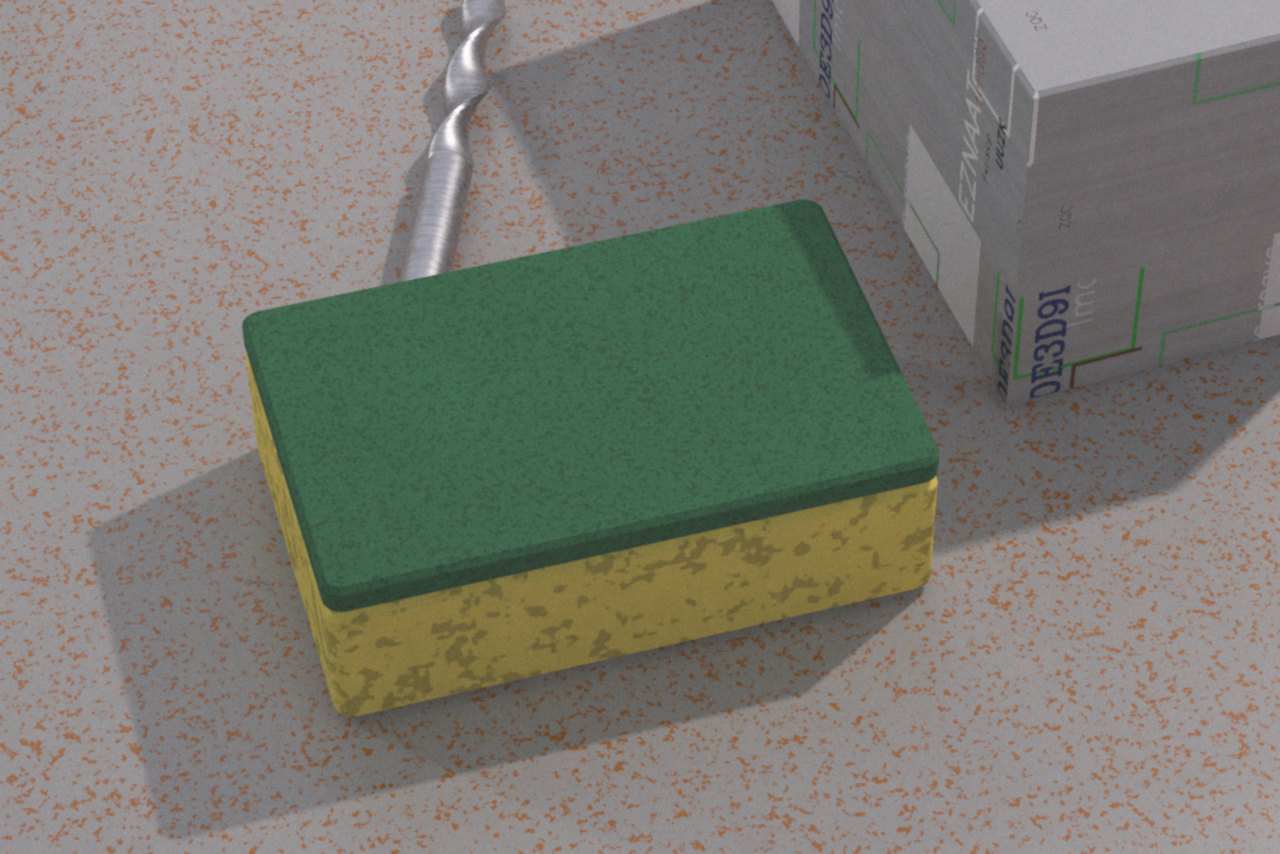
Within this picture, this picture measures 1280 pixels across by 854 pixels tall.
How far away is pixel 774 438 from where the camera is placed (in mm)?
595

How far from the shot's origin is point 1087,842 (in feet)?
1.895

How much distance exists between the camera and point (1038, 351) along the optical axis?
0.638m

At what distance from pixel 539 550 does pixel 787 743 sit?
0.176ft

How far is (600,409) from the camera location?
1.970ft

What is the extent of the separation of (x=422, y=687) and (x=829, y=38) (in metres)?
0.171

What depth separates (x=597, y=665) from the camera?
0.605 metres

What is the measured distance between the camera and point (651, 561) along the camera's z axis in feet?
1.932

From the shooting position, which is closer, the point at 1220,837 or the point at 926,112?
the point at 1220,837

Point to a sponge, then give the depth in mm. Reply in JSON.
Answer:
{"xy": [588, 454], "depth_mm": 593}

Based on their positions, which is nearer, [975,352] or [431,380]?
[431,380]

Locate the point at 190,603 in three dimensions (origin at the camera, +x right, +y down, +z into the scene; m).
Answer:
(-0.077, 0.030, 0.616)

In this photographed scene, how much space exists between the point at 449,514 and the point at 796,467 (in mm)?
58

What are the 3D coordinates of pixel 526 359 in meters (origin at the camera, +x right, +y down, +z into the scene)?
(-0.019, -0.011, 0.609)

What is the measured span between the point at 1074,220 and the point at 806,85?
4.16 inches

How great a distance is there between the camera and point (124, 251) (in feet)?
2.224

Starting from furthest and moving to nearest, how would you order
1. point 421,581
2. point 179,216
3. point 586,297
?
point 179,216 > point 586,297 > point 421,581

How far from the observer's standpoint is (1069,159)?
0.606 metres
